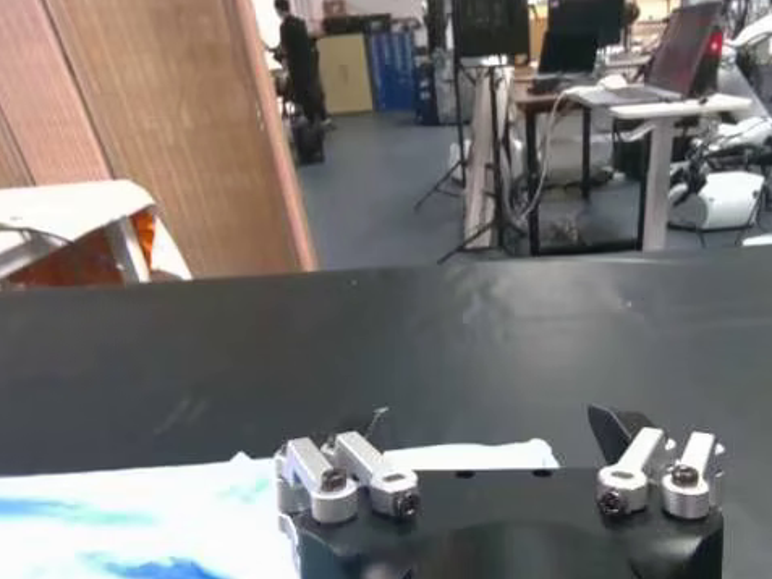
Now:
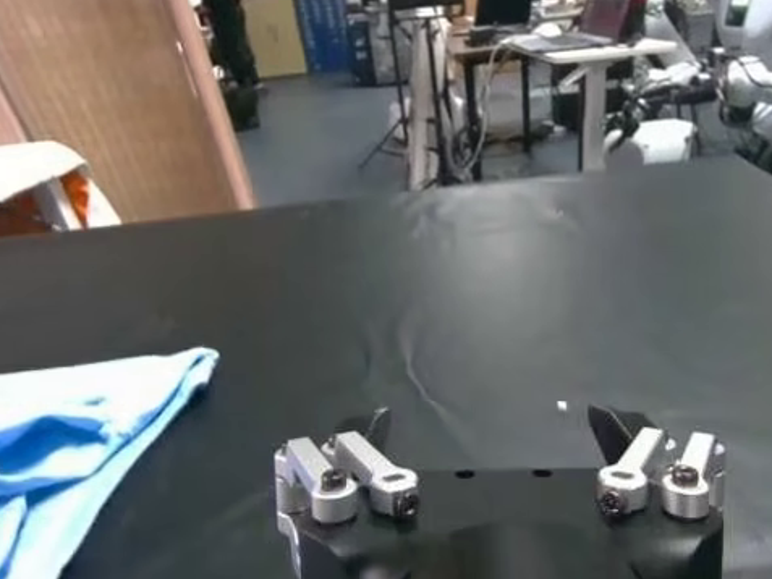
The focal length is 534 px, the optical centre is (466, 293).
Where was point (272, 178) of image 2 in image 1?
[333, 214]
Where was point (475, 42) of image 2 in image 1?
[538, 91]
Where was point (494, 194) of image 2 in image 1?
[552, 275]
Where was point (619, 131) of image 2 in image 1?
[683, 186]
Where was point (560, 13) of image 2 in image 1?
[625, 61]
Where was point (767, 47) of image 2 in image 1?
out of view
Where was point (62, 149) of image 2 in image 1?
[134, 188]
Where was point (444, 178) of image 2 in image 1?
[499, 224]
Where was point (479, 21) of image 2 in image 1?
[543, 68]
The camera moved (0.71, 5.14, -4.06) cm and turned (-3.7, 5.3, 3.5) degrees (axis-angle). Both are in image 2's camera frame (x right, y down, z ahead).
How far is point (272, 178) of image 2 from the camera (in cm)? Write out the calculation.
In image 1: (333, 214)
Lens distortion: small
Corrected for the turn = (333, 214) rotated by (3.7, -5.3, -3.5) degrees = (271, 186)
Shift in y = 186 − 178 = 8 px, too small to triangulate
Depth ≈ 343.2 cm
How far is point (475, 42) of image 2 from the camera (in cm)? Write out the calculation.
In image 1: (538, 91)
Lens distortion: small
Corrected for the turn = (538, 91) rotated by (3.7, -5.3, -3.5) degrees = (476, 50)
Shift in y = 50 − 42 = 8 px, too small to triangulate
Depth ≈ 221.6 cm
